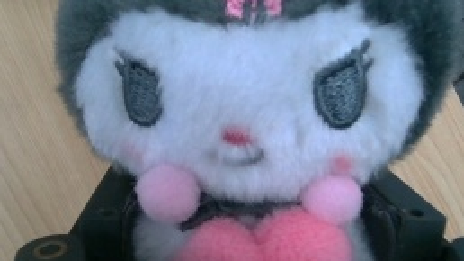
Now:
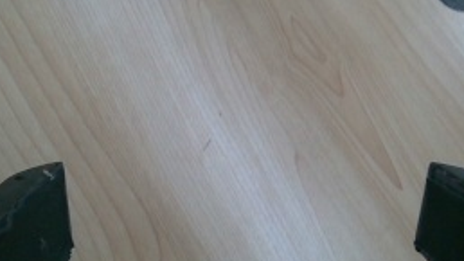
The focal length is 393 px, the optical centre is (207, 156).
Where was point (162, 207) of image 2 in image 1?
out of view
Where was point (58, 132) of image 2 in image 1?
hidden
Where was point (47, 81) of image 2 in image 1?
[36, 222]
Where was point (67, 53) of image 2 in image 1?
[50, 200]
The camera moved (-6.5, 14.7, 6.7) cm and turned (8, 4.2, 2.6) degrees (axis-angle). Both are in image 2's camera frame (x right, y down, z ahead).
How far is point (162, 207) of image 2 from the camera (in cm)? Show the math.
Match in image 1: out of view, so can't triangulate
Depth ≈ 22.9 cm
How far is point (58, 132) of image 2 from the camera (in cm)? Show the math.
Match in image 1: hidden, so can't triangulate
Depth ≈ 22.5 cm
